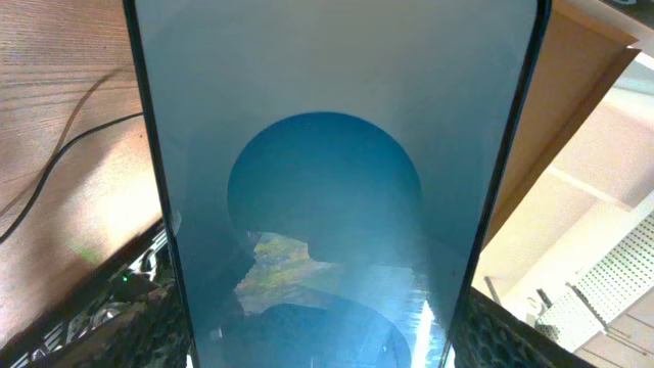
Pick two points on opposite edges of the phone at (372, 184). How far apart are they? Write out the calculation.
Actual span ≈ 7.9 cm
Opposite edges: (157, 184), (499, 184)
Span in the image = 499 − 157 = 342 px
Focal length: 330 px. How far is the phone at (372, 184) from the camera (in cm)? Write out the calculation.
Distance from the camera = focal length × actual span ÷ span in the image = 330 × 7.9 ÷ 342 = 7.6 cm
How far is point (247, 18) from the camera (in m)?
0.06
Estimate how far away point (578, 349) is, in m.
2.48
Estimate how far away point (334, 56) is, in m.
0.07
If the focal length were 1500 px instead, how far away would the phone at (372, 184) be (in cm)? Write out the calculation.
Distance from the camera = focal length × actual span ÷ span in the image = 1500 × 7.9 ÷ 342 = 34.6 cm
